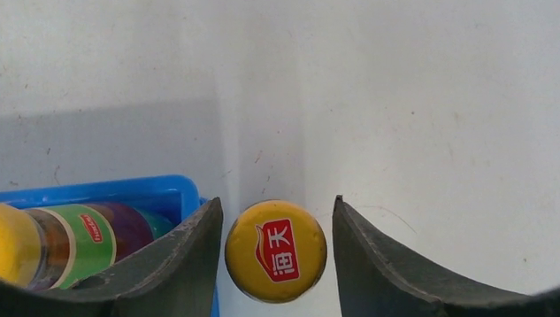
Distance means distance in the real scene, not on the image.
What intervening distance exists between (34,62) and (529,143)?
0.436 m

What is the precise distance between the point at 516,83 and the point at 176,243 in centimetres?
35.0

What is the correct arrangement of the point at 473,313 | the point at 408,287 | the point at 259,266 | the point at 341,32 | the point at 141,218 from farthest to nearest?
the point at 341,32, the point at 141,218, the point at 259,266, the point at 408,287, the point at 473,313

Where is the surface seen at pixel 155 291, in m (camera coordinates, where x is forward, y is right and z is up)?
(0.069, -0.023, -0.024)

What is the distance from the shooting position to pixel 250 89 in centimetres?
33.1

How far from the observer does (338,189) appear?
0.315m

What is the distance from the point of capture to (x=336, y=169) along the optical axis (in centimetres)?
31.9

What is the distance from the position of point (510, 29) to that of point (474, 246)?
20.2cm

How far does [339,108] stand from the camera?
0.330 m

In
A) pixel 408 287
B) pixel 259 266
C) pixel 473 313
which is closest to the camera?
pixel 473 313

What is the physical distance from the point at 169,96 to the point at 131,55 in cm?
5.2

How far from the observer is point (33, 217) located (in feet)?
0.437

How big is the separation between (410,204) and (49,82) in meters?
0.324

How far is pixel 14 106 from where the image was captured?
1.060 ft

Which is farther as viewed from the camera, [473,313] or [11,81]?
[11,81]

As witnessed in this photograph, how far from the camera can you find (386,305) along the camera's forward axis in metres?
0.073

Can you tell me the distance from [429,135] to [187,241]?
277mm

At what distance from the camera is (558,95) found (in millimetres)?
338

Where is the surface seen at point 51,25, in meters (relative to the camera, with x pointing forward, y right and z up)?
(0.340, -0.203, 0.119)

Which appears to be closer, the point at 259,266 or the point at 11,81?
the point at 259,266

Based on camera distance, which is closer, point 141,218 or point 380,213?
point 141,218

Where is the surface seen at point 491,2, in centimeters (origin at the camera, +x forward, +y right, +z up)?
(35.6, 19.7, 14.5)

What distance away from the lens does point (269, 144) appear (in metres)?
0.322
